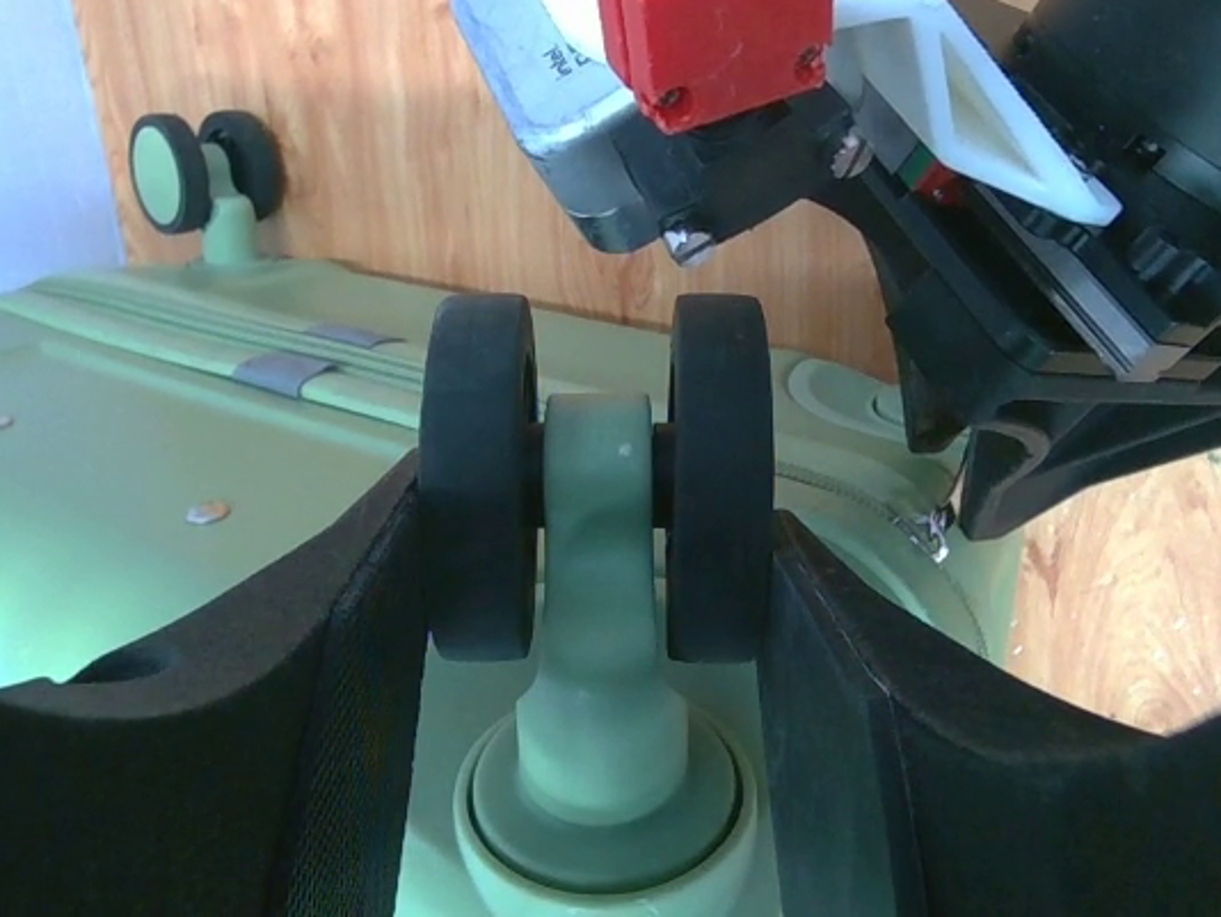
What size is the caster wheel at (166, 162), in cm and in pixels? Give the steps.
Actual size ≈ 5.2 cm
Edges: (156, 115), (182, 231)
Apparent size = √((182 - 156)² + (231 - 115)²) = 119 px
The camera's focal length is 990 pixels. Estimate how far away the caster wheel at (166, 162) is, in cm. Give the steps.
Distance = focal length × actual size / apparent size = 990 × 5.2 / 119 = 43.3 cm
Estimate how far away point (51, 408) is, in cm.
26.6
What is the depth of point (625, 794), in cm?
13.4
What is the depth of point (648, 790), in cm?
13.5
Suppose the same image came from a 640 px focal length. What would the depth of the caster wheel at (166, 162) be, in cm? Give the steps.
Distance = focal length × actual size / apparent size = 640 × 5.2 / 119 = 28.0 cm
